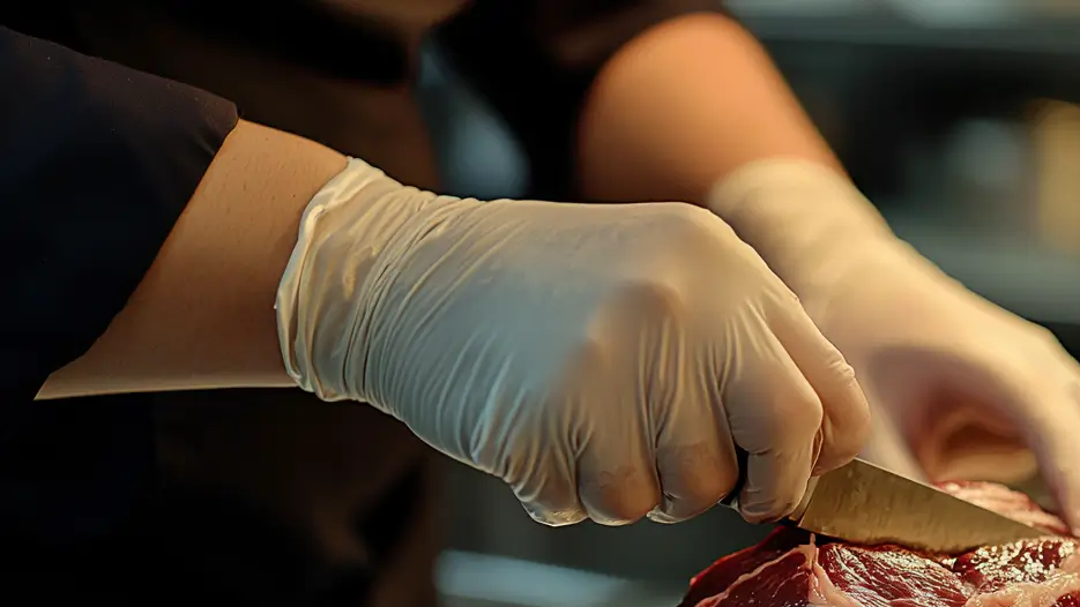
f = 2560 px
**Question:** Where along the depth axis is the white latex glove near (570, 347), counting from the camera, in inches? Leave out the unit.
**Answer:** 27.6

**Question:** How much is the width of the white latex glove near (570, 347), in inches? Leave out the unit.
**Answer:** 3.4

